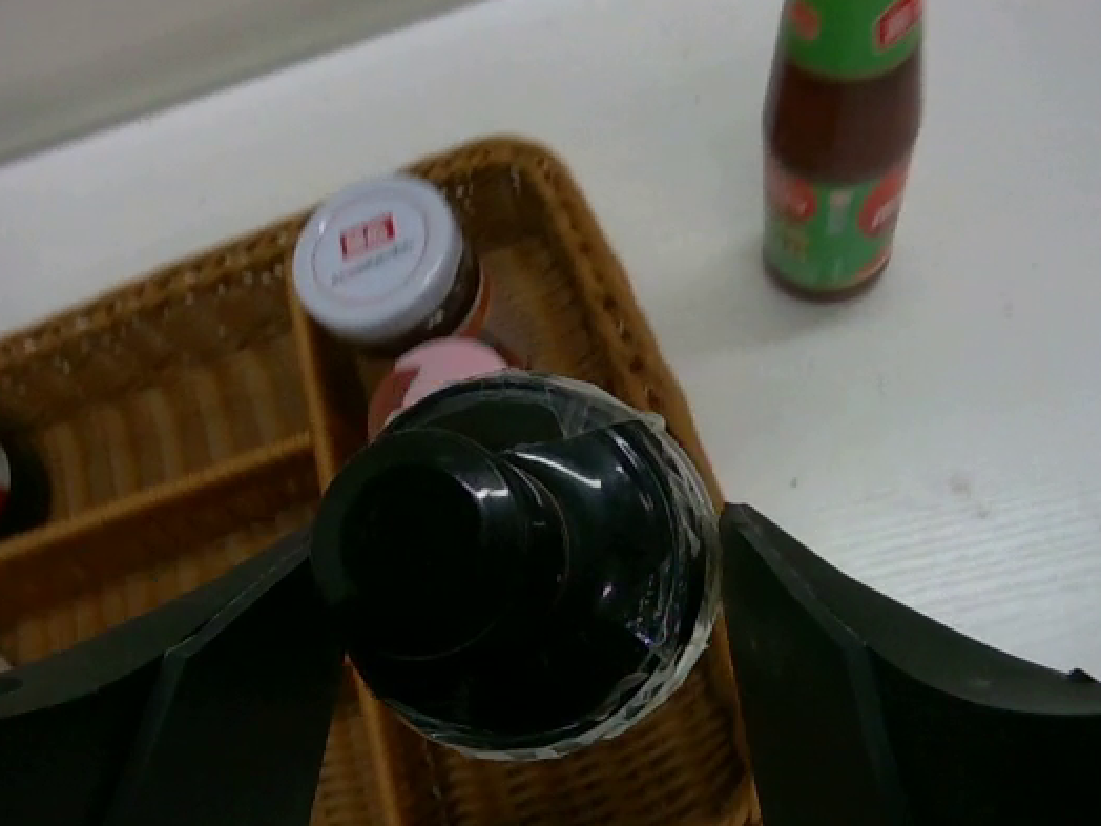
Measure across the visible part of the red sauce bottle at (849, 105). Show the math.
Actual span ≈ 4.8 cm
Endpoints: (765, 105), (921, 105)
Span in the image = 921 − 765 = 156 px
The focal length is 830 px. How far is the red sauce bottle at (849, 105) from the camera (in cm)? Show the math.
Distance from the camera = focal length × actual span ÷ span in the image = 830 × 4.8 ÷ 156 = 25.5 cm
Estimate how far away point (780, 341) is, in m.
0.353
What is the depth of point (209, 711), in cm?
8.6
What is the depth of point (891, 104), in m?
0.252
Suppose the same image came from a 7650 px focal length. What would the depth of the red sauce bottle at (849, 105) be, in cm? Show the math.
Distance from the camera = focal length × actual span ÷ span in the image = 7650 × 4.8 ÷ 156 = 235.4 cm
